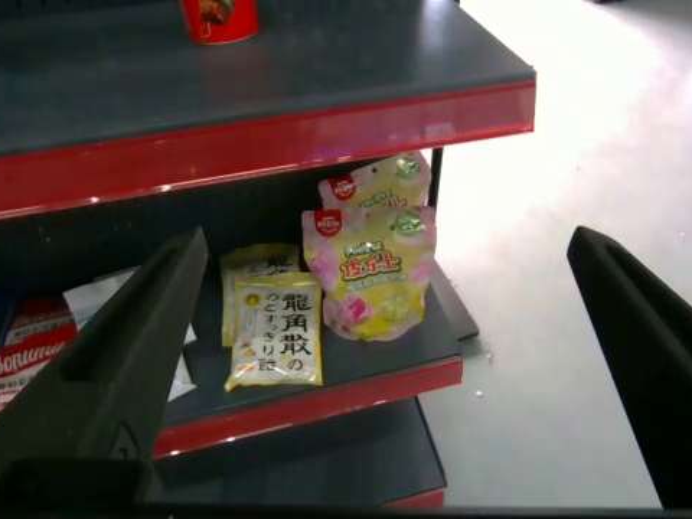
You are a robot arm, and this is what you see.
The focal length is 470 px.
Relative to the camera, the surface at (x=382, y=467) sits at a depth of 38.6 inches.
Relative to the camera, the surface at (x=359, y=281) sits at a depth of 25.2 inches.
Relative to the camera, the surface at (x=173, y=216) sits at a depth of 30.1 inches.
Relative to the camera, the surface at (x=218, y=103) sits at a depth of 13.7 inches.
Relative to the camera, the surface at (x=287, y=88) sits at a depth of 14.1 inches.
